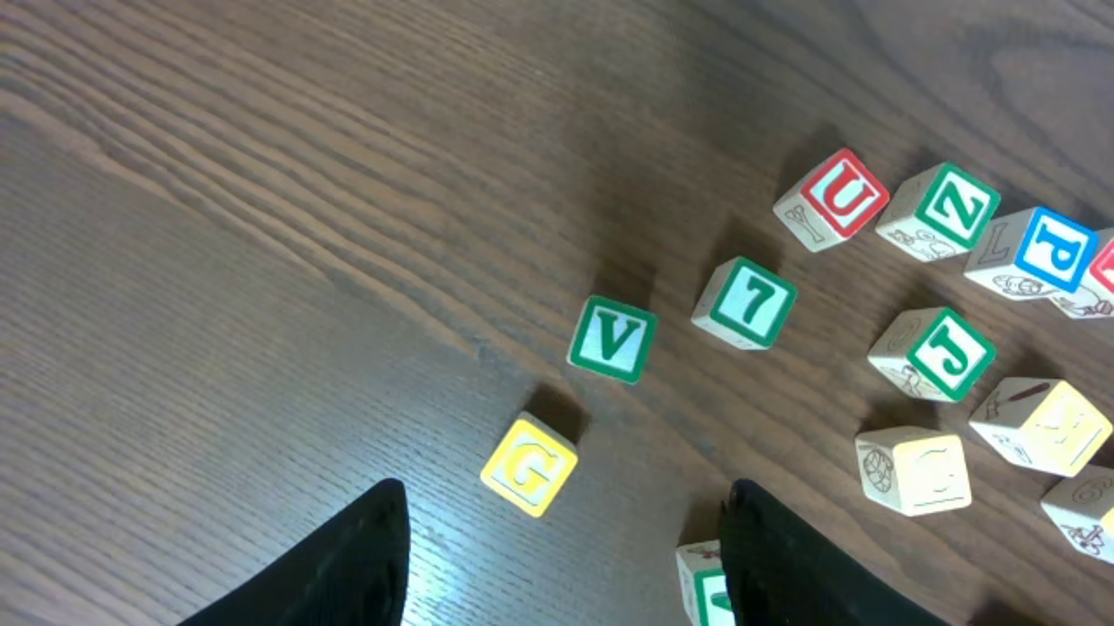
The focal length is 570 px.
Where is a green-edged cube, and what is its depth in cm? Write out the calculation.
Position in the image: (749, 298)
Opposite edges: (726, 340), (765, 270)
Apparent size = √((765 - 726)² + (340 - 270)²) = 80 px
True size ≈ 3.3 cm
Distance = focal length · true size / apparent size = 570 · 3.3 / 80 = 23.5 cm
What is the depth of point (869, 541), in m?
0.26
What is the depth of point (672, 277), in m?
0.27
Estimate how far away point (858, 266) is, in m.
0.27
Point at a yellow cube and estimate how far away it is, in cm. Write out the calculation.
Position in the image: (531, 463)
Opposite edges: (509, 498), (553, 431)
Apparent size = √((553 - 509)² + (498 - 431)²) = 80 px
True size ≈ 3.2 cm
Distance = focal length · true size / apparent size = 570 · 3.2 / 80 = 22.8 cm
